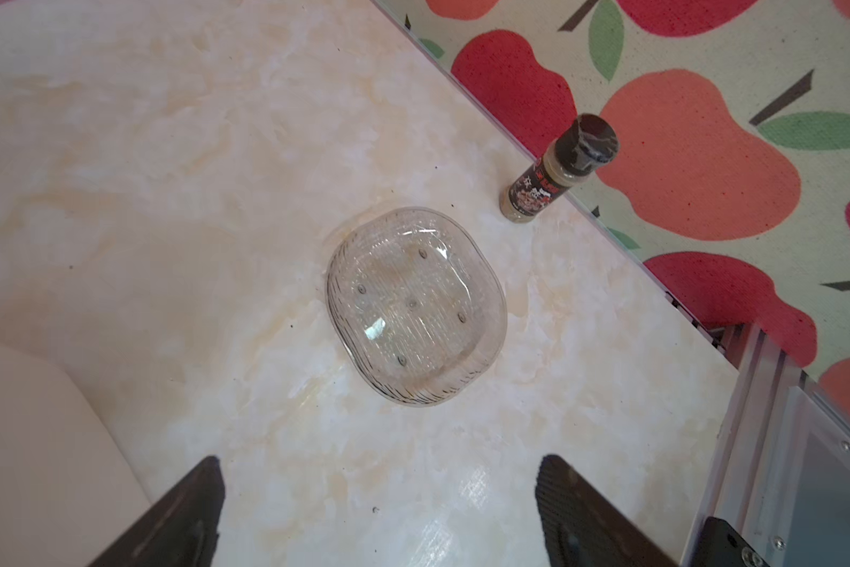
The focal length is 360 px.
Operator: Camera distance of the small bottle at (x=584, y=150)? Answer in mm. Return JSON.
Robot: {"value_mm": 268}
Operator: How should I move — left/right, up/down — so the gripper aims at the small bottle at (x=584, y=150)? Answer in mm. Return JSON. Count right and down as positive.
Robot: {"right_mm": 154, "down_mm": -40}
